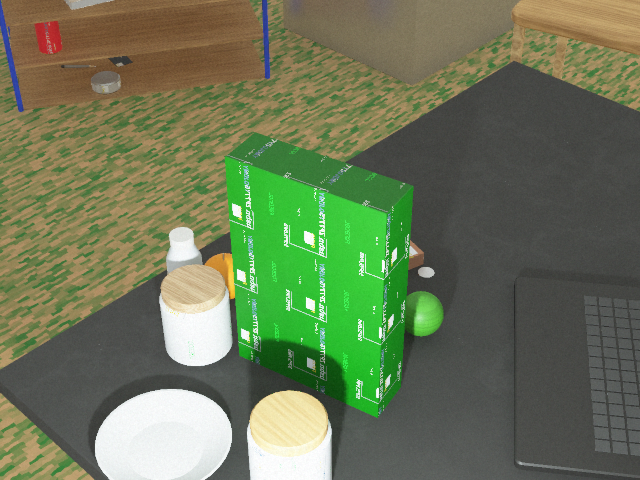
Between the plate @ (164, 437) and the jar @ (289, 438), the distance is 0.21 m.
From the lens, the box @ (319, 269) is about 1.12 m away.
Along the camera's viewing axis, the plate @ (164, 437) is 1.18 m out.
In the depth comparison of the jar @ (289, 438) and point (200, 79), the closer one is the jar @ (289, 438).
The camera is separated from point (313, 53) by 3.25 m.
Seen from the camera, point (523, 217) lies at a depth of 1.51 m.
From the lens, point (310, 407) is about 1.07 m away.
